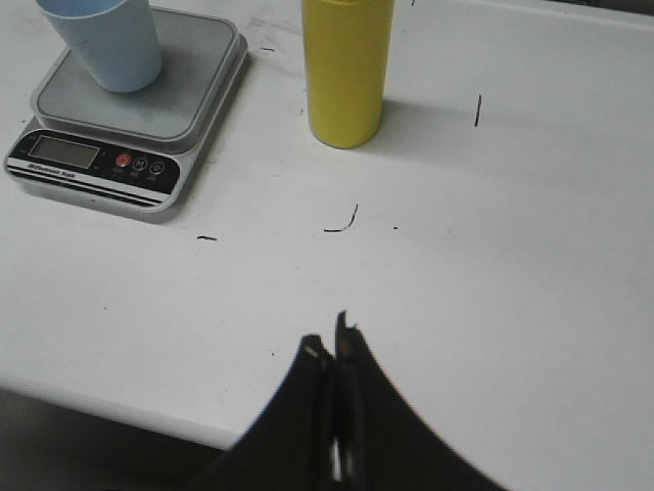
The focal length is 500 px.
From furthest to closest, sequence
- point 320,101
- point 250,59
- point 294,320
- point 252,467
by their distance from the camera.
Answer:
1. point 250,59
2. point 320,101
3. point 294,320
4. point 252,467

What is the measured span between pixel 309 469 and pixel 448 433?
0.291 m

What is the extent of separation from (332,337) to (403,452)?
0.294 meters

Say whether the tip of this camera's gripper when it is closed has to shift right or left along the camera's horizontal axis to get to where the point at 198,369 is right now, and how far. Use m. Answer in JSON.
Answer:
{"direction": "left", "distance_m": 0.089}

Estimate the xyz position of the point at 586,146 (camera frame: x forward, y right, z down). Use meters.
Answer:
(0.440, 0.227, -0.075)

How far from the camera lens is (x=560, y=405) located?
334mm

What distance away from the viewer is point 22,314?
0.367 m

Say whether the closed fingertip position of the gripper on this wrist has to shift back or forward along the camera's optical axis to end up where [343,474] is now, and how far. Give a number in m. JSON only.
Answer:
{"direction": "back", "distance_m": 0.022}

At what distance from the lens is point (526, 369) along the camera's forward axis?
0.346 m

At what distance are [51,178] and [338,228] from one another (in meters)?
0.230

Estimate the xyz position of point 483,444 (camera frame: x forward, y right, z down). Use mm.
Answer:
(323, 102, 134)

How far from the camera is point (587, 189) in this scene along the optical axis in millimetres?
418

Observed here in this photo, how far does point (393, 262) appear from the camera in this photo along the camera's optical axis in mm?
388

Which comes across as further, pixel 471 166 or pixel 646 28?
pixel 646 28

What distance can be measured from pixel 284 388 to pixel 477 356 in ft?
0.959

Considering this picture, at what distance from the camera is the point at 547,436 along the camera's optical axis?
1.065 ft

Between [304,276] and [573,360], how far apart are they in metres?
0.197

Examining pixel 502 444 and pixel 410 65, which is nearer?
pixel 502 444

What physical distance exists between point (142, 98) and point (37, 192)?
0.381 ft

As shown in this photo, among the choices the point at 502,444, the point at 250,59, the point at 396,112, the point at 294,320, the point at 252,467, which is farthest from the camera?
the point at 250,59

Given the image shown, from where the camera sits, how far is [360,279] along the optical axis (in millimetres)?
381

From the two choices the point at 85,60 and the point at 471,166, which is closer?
the point at 85,60

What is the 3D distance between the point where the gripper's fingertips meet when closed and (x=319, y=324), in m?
0.249

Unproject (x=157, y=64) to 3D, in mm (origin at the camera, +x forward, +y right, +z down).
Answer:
(419, -137, -139)

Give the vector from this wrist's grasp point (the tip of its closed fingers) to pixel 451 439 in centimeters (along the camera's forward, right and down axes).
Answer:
(20.8, 7.9, 10.0)

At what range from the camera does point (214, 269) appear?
0.385m

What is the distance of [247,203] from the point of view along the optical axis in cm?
41.4
